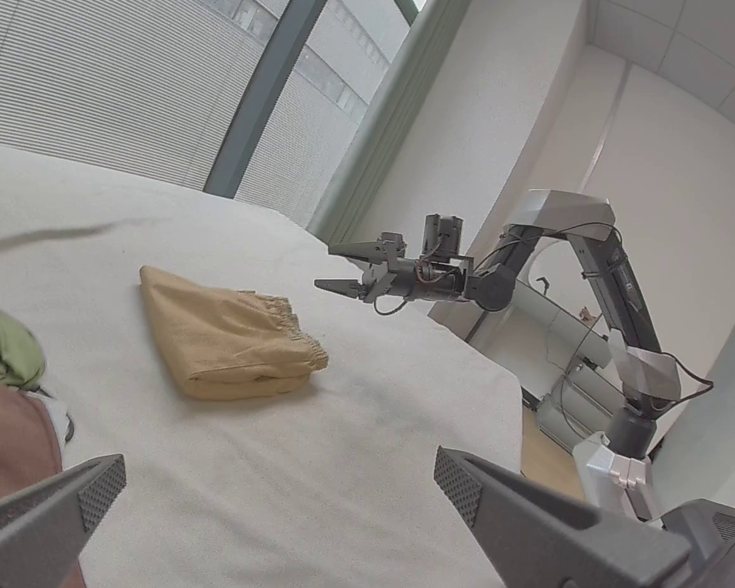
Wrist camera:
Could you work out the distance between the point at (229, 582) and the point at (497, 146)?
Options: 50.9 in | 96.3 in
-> 96.3 in
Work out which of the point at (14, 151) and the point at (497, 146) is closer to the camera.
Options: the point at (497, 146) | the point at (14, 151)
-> the point at (14, 151)
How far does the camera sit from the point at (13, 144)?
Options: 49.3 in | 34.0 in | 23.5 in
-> 23.5 in
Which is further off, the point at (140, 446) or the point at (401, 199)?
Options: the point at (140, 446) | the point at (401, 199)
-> the point at (401, 199)
